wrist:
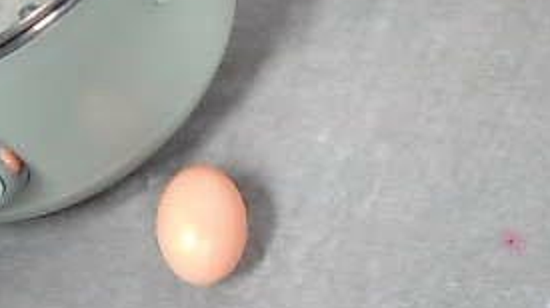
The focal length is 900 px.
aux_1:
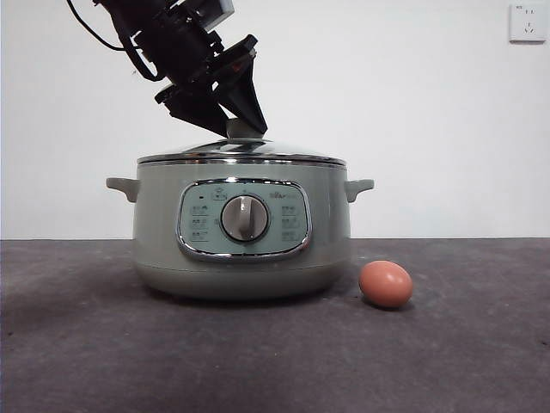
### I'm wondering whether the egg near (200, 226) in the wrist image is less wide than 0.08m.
Yep

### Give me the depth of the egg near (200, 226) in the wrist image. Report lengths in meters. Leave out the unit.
0.408

